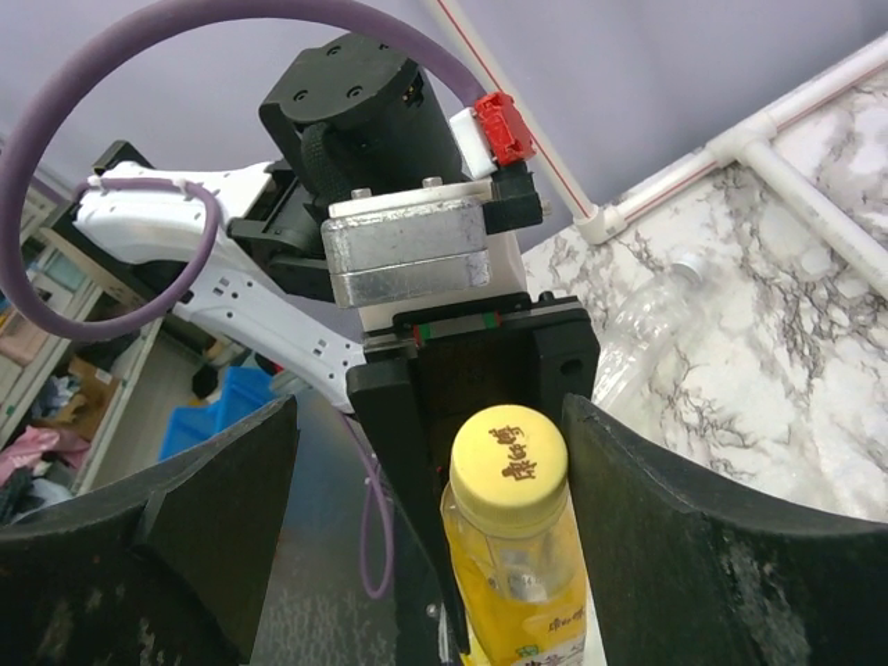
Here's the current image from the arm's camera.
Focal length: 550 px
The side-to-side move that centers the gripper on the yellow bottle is 0.8 in right.
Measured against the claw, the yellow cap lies right.
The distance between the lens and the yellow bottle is 5.3 in.
